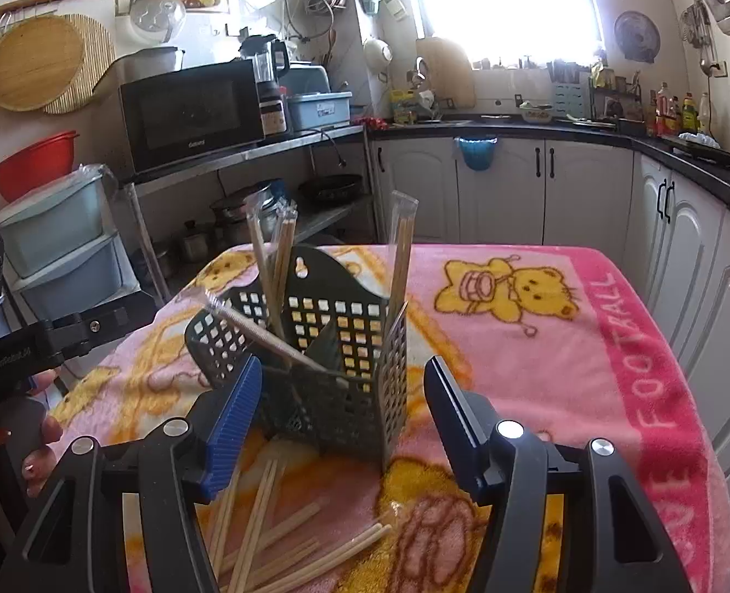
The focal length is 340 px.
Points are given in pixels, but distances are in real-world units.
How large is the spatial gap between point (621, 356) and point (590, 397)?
0.083 meters

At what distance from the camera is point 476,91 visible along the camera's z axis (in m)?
1.626

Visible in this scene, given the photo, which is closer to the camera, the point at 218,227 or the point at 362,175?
the point at 218,227

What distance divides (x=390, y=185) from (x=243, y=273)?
3.823 feet

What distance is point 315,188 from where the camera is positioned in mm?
1498

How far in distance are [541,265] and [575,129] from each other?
1036mm

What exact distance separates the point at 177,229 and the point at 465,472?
132.8 centimetres

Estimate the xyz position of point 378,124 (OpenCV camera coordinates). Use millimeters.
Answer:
(72, -812, 1447)

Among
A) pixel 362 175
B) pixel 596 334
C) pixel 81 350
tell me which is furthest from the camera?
pixel 362 175

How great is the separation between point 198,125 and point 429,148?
1029mm

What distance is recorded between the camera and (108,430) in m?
0.293

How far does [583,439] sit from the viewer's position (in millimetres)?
219

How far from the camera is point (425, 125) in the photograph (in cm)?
139.1

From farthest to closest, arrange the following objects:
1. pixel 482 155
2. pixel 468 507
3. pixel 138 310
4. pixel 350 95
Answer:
1. pixel 350 95
2. pixel 482 155
3. pixel 468 507
4. pixel 138 310

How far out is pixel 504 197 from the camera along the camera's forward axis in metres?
1.358

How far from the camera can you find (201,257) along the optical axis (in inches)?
43.40

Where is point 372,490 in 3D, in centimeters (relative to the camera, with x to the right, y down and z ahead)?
(0.8, 15.4, 23.6)

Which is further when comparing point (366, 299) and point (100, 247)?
point (100, 247)

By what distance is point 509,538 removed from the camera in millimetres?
45

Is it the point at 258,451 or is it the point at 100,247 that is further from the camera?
the point at 100,247

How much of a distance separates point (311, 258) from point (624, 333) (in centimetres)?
37.9

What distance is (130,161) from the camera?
2.167 ft

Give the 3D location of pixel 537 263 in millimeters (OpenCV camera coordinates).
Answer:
(293, -53, 515)
